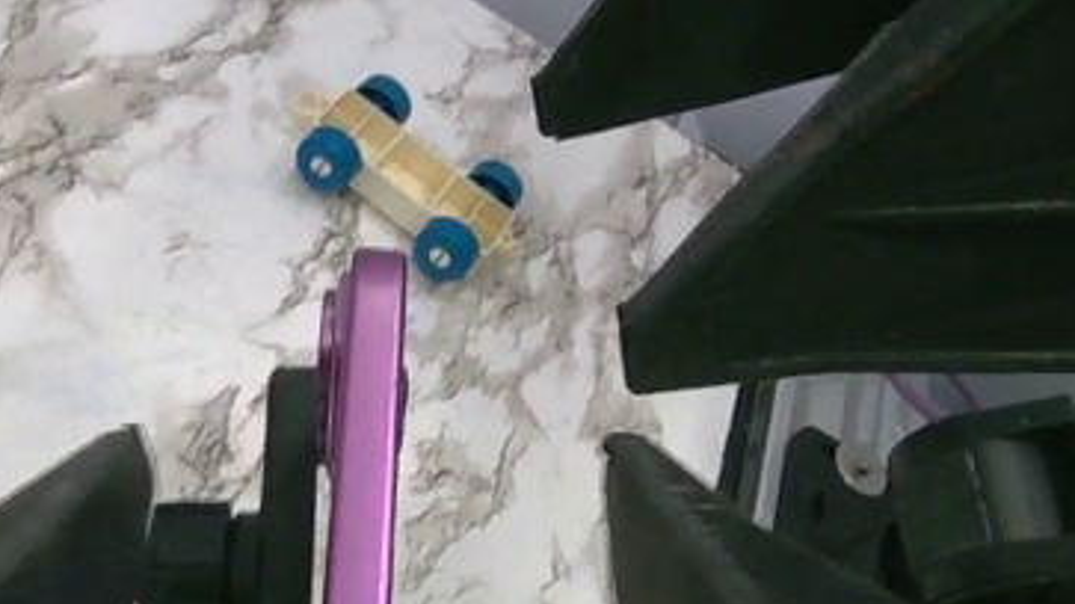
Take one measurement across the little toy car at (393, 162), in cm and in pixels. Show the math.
Actual size ~ 11.4 cm
Edge pixels: (309, 95), (504, 250)
Size in the image = sqrt((504 - 309)**2 + (250 - 95)**2) = 249 px
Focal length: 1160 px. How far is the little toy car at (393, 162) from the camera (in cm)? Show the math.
Depth = focal length * actual size / size in the image = 1160 * 11.4 / 249 = 53.1 cm
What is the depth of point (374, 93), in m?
0.523
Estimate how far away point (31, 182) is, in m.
0.453
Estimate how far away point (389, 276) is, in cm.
15.3
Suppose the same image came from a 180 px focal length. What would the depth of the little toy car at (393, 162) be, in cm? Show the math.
Depth = focal length * actual size / size in the image = 180 * 11.4 / 249 = 8.2 cm
